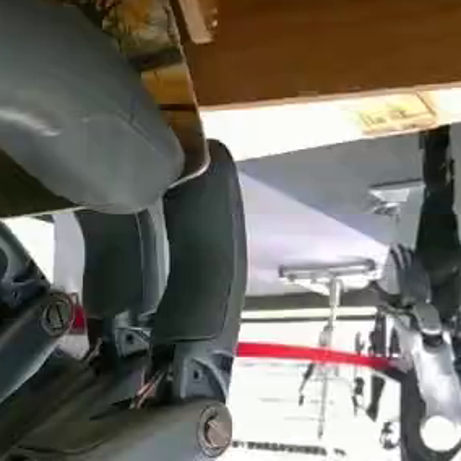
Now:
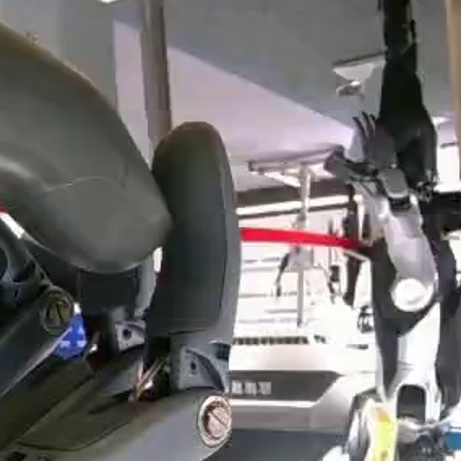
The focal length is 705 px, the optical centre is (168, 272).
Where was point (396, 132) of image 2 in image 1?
[432, 266]
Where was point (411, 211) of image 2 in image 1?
[443, 348]
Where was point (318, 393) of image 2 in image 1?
out of view
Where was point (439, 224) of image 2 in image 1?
out of view
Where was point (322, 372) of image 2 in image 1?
out of view
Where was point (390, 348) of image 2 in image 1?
out of view
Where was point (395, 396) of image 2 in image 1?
out of view
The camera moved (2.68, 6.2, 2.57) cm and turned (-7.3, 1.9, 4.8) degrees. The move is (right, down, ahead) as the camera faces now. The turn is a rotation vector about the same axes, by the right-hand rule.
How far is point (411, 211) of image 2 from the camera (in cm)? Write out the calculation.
Same point in image 1: (443, 348)
Lens distortion: small
Without the rotation = (443, 348) rotated by (7.3, -1.9, -4.8) degrees = (417, 236)
Disparity in y = 236 - 211 = 25 px
Pixels from centre = 236 - 272 = -36 px
Depth = (focal length * move down - pixels from centre * move ahead) / disparity = (705 * 6.2 - (-36) * 2.57) / 25 = (4371 - (-92.52)) / 25 = 4463.52 / 25 = 178.5 cm
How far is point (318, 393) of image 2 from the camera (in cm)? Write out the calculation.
Same point in image 1: out of view, so can't triangulate
Depth ~ 752.5 cm
